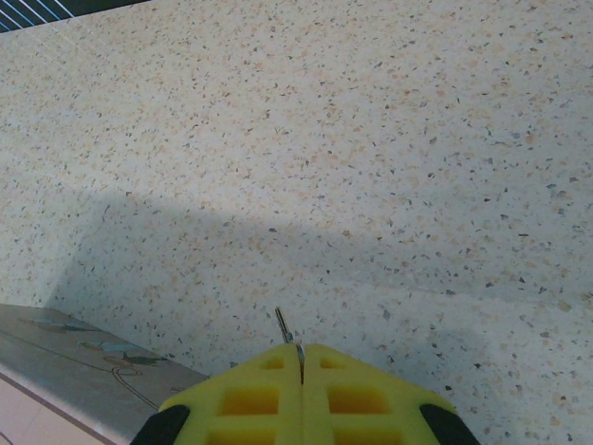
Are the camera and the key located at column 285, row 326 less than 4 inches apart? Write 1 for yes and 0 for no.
0

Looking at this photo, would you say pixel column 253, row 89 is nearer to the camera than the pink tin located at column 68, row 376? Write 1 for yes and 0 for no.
0

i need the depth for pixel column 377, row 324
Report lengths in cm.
About 16.3 centimeters.

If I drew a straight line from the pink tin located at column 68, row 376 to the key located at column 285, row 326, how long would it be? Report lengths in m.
About 0.089 meters.

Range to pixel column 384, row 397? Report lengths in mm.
About 67 millimeters.

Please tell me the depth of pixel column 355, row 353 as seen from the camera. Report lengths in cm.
About 16.3 centimeters.

